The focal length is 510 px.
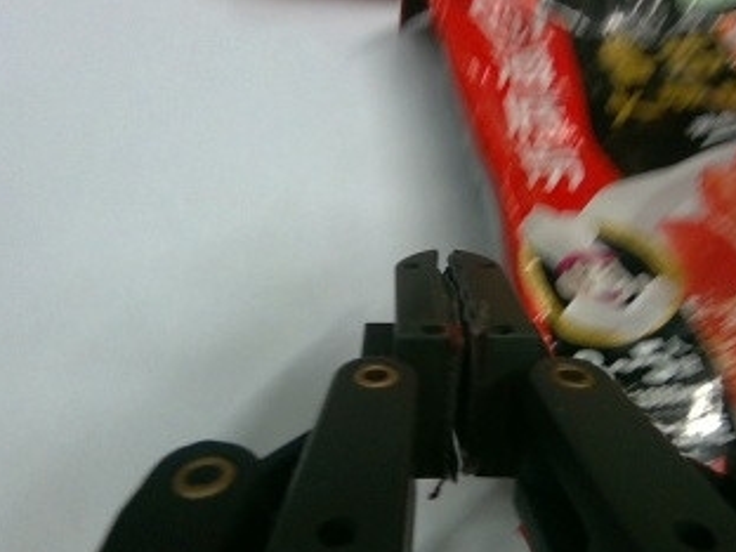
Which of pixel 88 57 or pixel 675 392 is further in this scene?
pixel 88 57

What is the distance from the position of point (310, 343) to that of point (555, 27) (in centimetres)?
13.7

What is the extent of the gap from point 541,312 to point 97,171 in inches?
5.61

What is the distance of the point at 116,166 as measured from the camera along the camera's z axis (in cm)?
16.9

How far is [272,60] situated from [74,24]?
0.257ft

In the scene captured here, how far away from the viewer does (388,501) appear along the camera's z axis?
0.167ft

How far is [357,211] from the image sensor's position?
0.534 ft

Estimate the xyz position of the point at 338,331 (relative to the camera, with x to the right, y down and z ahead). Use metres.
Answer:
(-0.008, 0.015, 0.143)

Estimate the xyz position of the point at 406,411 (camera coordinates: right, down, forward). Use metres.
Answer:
(0.005, 0.017, 0.065)

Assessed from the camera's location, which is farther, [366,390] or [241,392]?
[241,392]

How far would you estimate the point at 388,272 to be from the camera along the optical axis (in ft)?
0.499

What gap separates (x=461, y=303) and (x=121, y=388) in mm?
93

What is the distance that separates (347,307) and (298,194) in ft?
0.142

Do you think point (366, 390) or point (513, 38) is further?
point (513, 38)

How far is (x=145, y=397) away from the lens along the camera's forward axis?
0.435 feet

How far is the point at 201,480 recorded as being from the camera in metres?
0.060

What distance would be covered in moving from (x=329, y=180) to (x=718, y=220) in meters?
0.112

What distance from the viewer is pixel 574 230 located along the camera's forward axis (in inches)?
5.06

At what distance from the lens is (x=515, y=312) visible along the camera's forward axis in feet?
0.276

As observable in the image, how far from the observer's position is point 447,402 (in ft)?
0.257

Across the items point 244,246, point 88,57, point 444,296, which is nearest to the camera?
point 444,296

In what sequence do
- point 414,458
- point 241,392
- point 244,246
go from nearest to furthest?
1. point 414,458
2. point 241,392
3. point 244,246

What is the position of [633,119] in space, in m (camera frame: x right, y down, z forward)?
(0.085, -0.050, 0.158)
